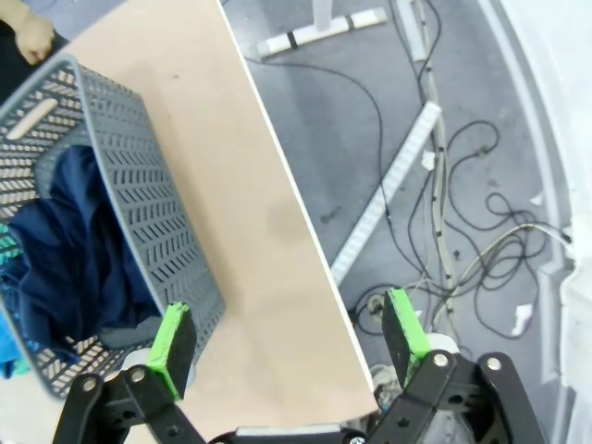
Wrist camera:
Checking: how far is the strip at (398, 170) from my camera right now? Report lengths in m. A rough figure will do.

1.17 m, roughly.

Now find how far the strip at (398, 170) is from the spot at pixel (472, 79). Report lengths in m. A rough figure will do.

About 0.49 m apart.

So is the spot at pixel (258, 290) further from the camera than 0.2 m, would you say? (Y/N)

Y

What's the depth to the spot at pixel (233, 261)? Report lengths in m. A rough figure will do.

Somewhere near 0.35 m.

